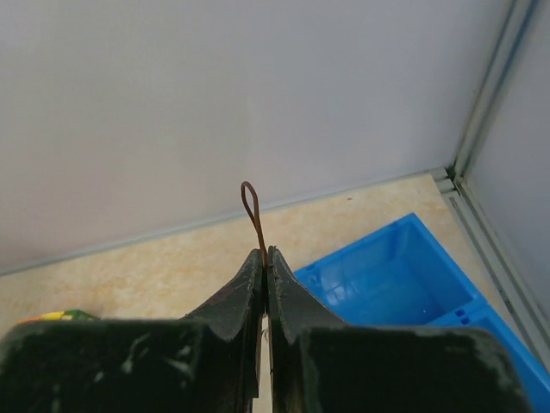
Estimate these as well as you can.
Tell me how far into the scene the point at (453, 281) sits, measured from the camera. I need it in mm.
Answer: about 445 millimetres
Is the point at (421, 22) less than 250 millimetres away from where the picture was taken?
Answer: no
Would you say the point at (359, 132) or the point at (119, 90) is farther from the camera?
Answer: the point at (359, 132)
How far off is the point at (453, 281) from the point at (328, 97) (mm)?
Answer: about 307 millimetres
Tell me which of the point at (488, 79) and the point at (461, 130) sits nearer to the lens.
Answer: the point at (488, 79)
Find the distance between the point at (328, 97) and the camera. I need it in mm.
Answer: about 493 millimetres
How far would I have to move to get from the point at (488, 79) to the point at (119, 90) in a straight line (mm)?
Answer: about 519 millimetres
